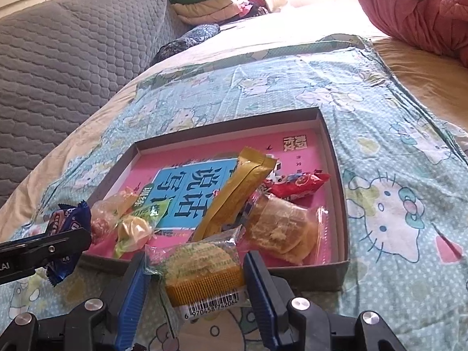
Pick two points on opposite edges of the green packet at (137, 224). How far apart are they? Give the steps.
True span ≈ 3.4 cm
Endpoints: (124, 216), (152, 233)
Span in pixels = √((152 − 124)² + (233 − 216)²) = 33 px
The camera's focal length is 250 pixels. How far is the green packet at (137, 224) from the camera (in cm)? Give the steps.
Distance = focal length × true span ÷ span in pixels = 250 × 3.4 ÷ 33 = 25.8 cm
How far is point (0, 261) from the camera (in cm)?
10.3
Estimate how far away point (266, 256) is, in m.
0.18
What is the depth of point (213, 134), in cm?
35.4
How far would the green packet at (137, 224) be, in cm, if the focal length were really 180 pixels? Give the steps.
Distance = focal length × true span ÷ span in pixels = 180 × 3.4 ÷ 33 = 18.5 cm
